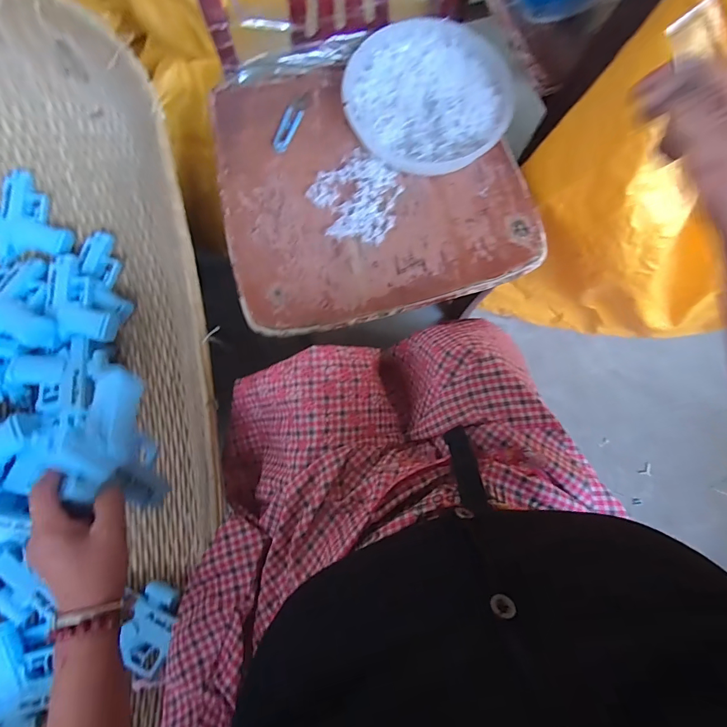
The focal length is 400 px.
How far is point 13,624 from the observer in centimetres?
48.4

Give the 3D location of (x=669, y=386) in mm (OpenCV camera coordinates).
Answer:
(664, 50, 871)

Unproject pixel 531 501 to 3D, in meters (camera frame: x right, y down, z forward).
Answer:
(0.171, 0.140, 0.407)

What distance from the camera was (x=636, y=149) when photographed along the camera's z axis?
42.0 centimetres

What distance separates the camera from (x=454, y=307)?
3.009ft

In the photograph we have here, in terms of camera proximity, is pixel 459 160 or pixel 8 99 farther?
pixel 8 99

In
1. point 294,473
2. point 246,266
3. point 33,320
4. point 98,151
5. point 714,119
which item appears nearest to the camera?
point 714,119

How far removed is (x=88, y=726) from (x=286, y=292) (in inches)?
17.26

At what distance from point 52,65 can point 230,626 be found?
803mm

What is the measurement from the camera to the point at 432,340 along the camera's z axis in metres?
0.500

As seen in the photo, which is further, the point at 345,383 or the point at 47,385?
the point at 47,385

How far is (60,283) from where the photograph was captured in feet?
2.011

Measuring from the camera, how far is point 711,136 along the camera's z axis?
0.273m

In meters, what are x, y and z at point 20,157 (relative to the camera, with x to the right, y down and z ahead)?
(-0.564, -0.339, 0.660)

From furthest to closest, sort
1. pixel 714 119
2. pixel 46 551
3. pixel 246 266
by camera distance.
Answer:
pixel 246 266 > pixel 46 551 > pixel 714 119

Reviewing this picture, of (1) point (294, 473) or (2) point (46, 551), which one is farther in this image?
(1) point (294, 473)

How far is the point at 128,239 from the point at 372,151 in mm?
436

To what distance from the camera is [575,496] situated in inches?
15.90

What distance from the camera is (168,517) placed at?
1.938 ft

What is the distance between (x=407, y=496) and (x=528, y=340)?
67.2 cm

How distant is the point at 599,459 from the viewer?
89.9cm

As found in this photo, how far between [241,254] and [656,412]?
36.17 inches

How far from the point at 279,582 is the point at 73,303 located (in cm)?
51.3
